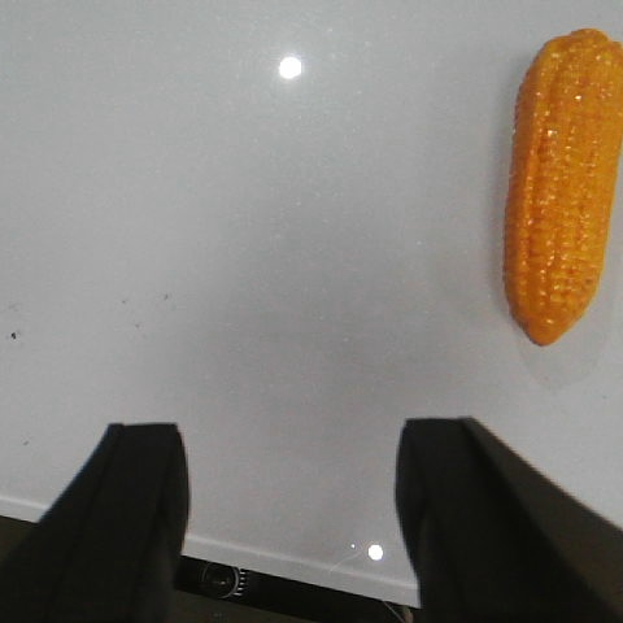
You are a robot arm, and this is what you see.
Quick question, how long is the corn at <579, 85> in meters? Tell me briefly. Approximately 0.134 m.
